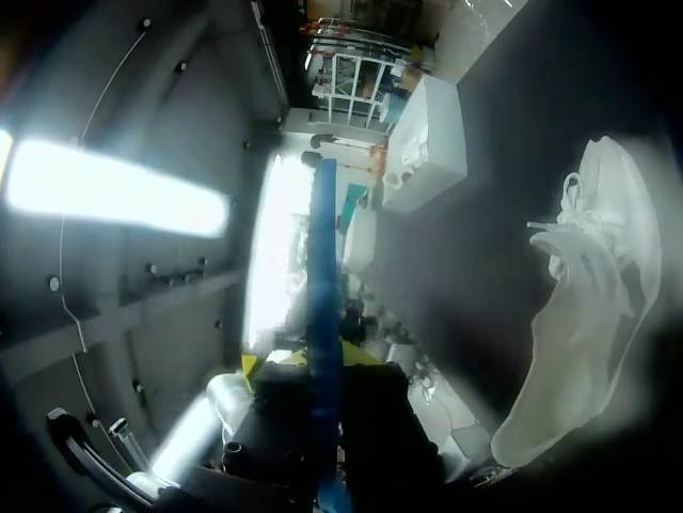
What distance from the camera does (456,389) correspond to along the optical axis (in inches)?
12.25

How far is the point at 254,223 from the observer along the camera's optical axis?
4.687 metres

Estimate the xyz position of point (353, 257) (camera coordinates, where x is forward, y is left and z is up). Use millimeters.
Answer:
(1290, -111, 4)

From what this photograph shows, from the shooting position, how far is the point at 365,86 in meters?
3.094

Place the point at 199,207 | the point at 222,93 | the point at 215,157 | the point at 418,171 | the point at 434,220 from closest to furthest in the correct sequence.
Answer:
1. the point at 418,171
2. the point at 434,220
3. the point at 199,207
4. the point at 222,93
5. the point at 215,157

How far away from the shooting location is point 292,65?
391.9 cm

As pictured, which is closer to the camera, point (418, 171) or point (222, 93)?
point (418, 171)

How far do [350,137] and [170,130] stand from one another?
383.9 cm

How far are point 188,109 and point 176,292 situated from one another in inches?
108.49

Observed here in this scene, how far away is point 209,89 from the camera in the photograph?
2355mm

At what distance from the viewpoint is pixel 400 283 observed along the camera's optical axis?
0.744 m

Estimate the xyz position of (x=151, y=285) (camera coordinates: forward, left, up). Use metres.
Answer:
(2.322, 2.515, -0.384)

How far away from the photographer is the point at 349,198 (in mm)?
1946

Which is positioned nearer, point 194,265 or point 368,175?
point 194,265

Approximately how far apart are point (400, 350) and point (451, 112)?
187.8cm

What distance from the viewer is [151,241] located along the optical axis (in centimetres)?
225.3

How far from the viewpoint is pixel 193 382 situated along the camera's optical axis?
10.741 ft

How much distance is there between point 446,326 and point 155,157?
3235mm

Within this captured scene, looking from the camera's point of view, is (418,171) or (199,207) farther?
(199,207)

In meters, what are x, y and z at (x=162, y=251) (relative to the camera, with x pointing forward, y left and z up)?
(2.535, 2.445, 0.087)

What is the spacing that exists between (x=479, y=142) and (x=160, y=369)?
4104 mm

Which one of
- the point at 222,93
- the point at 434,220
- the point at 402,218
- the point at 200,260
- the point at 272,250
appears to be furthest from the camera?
the point at 272,250

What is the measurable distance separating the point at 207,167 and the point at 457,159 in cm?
393.5
